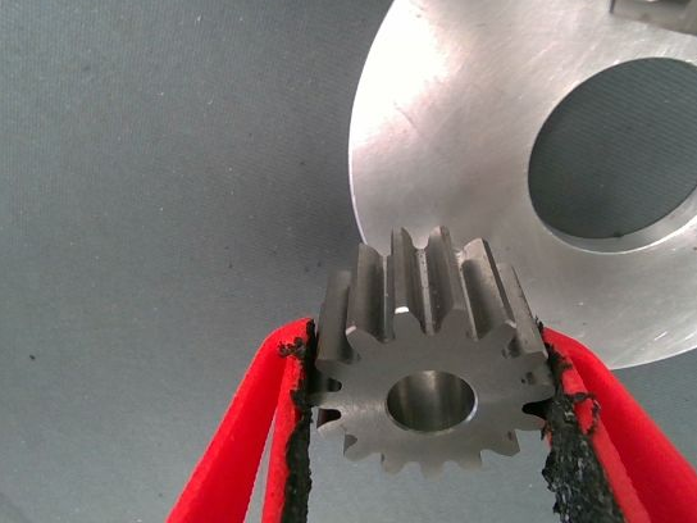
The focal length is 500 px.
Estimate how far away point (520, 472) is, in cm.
19.1
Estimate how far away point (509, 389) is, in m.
0.08
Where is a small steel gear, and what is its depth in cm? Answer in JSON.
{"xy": [432, 355], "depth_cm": 7.9}
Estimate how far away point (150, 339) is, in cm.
15.6
